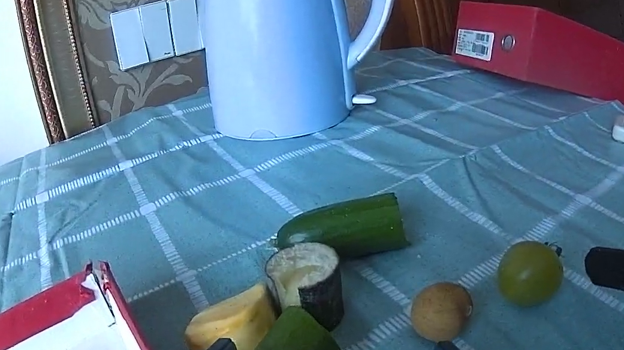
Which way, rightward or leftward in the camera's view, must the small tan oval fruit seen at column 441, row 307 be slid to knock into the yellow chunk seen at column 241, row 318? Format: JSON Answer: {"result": "leftward"}
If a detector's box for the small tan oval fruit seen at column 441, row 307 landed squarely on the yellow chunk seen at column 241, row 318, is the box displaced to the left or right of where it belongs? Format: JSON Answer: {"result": "left"}
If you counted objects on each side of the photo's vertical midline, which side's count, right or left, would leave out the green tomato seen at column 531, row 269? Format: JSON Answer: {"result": "left"}
